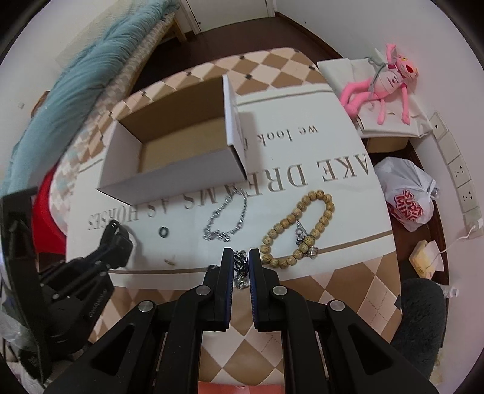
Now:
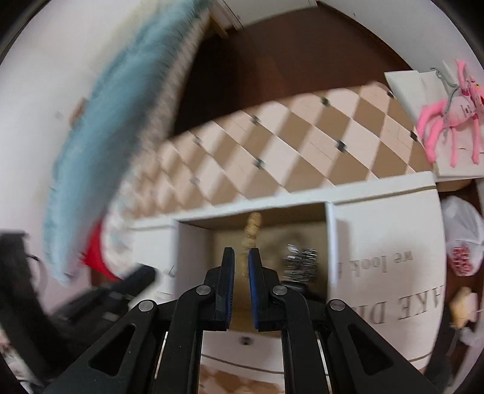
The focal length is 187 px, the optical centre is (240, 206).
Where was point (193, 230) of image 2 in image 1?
[129, 134]
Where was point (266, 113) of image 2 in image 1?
[197, 69]
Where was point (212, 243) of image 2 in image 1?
[143, 152]
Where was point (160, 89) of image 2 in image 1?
[119, 70]
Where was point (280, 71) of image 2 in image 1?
hidden
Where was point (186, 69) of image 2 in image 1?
[143, 59]
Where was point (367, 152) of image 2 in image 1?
[269, 77]
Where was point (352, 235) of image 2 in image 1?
[255, 119]
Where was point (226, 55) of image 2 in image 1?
[181, 56]
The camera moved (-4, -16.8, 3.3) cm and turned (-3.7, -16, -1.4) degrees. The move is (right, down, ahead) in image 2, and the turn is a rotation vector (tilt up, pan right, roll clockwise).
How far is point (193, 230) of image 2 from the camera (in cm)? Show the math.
Same point in image 1: (129, 134)
Lens distortion: too large to triangulate
Depth ≈ 24.5 cm
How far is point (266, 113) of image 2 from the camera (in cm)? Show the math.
Same point in image 1: (197, 69)
Lens distortion: too large to triangulate
Depth ≈ 28.1 cm
